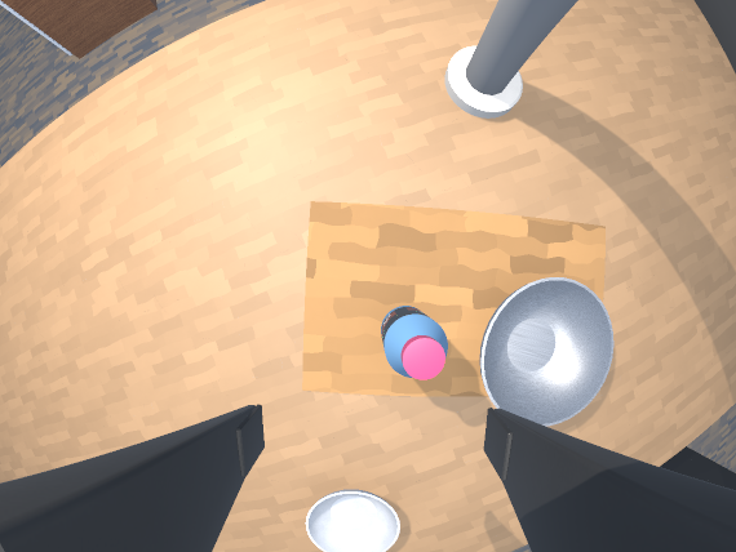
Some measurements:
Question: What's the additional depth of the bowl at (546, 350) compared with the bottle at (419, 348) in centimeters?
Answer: ~13 cm

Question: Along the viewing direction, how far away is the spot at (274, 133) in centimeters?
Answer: ~39 cm

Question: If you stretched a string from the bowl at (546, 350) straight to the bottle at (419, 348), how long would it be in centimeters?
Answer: ~21 cm

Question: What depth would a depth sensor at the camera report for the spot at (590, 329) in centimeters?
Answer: ~36 cm

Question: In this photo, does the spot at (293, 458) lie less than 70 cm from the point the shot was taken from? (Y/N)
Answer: Y

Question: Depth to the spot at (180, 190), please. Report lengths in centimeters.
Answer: ~39 cm

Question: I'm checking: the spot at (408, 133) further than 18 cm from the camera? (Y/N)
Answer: Y

